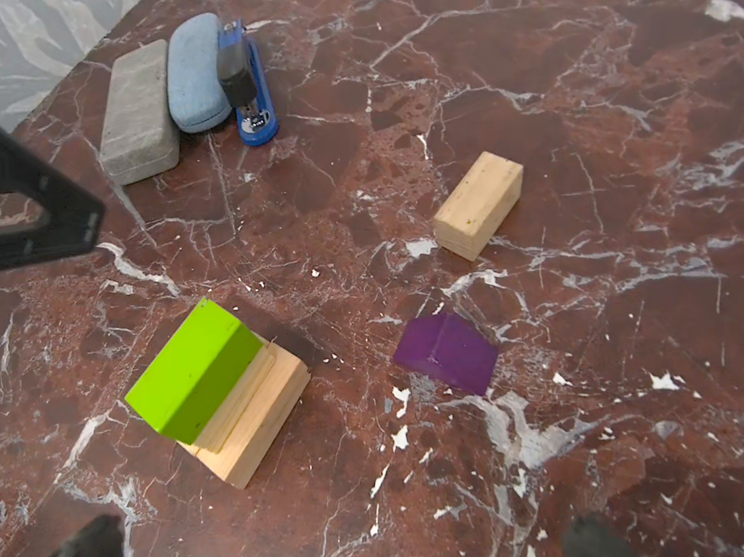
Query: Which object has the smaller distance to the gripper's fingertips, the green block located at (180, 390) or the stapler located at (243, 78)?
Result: the green block
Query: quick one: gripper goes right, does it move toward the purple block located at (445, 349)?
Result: yes
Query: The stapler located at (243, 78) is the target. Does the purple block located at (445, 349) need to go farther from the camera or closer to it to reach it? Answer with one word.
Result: farther
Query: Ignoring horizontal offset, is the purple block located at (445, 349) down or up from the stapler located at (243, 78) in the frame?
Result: down
